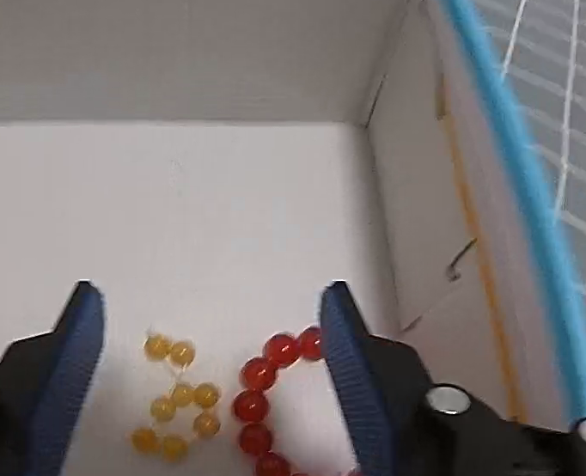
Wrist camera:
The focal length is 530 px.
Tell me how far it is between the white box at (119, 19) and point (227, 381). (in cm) 15.7
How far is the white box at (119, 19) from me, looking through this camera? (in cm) 19.8
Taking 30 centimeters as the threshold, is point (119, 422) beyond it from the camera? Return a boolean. False
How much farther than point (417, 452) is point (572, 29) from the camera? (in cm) 29.5
